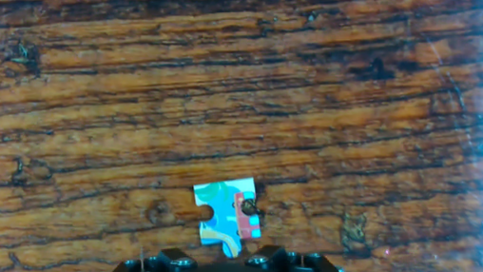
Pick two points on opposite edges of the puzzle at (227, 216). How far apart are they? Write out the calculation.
Real size ≈ 5.2 cm
Endpoints: (223, 182), (233, 256)
Size in the image = √((233 - 223)² + (256 - 182)²) = 75 px
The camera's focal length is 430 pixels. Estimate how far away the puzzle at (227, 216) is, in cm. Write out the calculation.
Depth = focal length · real size / size in the image = 430 · 5.2 / 75 = 29.8 cm
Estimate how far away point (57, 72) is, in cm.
28.8
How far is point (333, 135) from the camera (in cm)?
29.4
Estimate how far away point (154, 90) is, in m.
0.290
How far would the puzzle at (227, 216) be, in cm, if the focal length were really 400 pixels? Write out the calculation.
Depth = focal length · real size / size in the image = 400 · 5.2 / 75 = 27.7 cm
